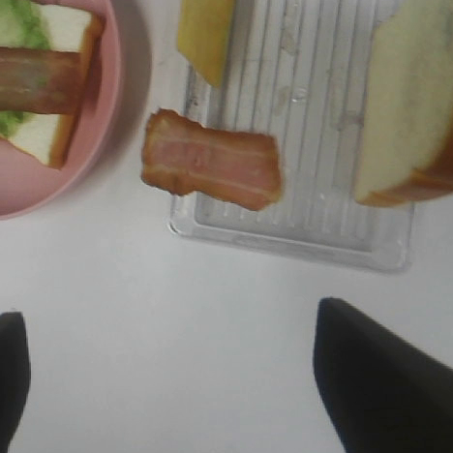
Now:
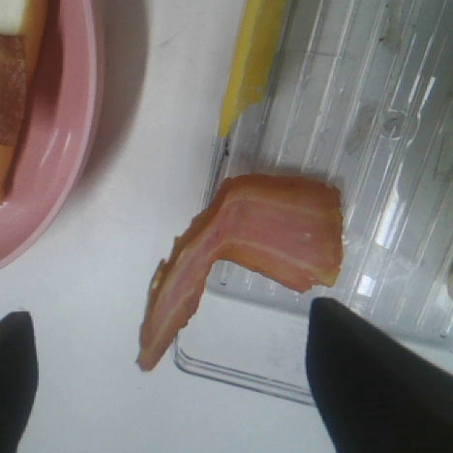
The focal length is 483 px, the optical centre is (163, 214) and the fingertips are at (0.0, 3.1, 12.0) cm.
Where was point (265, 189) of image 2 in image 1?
[226, 140]
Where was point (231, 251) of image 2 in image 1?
[210, 186]
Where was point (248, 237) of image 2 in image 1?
[219, 176]
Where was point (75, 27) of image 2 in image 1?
[109, 52]
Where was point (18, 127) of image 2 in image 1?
[75, 106]
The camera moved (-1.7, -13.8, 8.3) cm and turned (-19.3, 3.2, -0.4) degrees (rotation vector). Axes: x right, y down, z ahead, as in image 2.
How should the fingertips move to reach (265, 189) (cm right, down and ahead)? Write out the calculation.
Same point in image 1: (226, 140)
Lens distortion: small
Without the rotation = (226, 140) rotated by (19.3, -3.2, 0.4) degrees = (205, -41)
Shift in y = -41 - 189 = -230 px
Pixels from centre = -41 - 214 = -255 px
Depth = (focal length * move down - pixels from centre * move ahead) / shift = (483 * (-13.8) - (-255) * 8.3) / (-230) = (-6665.4 - (-2116.5)) / (-230) = -4548.9 / (-230) = 19.8 cm
Right of the camera = (x - centre x) * depth / focal length = (265 - 163) * 19.8 / 483 = 4.2 cm
Down from the camera = (y - centre y) * depth / focal length = (189 - 214) * 19.8 / 483 = -1.0 cm
Offset = (right, down, depth) - fingertips = (4.2, -1.0, 19.8) - (0.0, 3.1, 12.0) = (4.2, -4.1, 7.8) cm
If I closed now, would that point be between the fingertips? no
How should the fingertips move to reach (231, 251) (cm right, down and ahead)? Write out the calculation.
Same point in image 1: (210, 186)
Lens distortion: small
Without the rotation = (210, 186) rotated by (19.3, -3.2, 0.4) degrees = (186, 13)
Shift in y = 13 - 251 = -238 px
Pixels from centre = 13 - 214 = -201 px
Depth = (focal length * move down - pixels from centre * move ahead) / shift = (483 * (-13.8) - (-201) * 8.3) / (-238) = (-6665.4 - (-1668.3)) / (-238) = -4997.1 / (-238) = 21.0 cm
Right of the camera = (x - centre x) * depth / focal length = (231 - 163) * 21.0 / 483 = 3.0 cm
Down from the camera = (y - centre y) * depth / focal length = (251 - 214) * 21.0 / 483 = 1.6 cm
Offset = (right, down, depth) - fingertips = (3.0, 1.6, 21.0) - (0.0, 3.1, 12.0) = (3.0, -1.5, 9.0) cm
If I closed now, would that point be between the fingertips? no
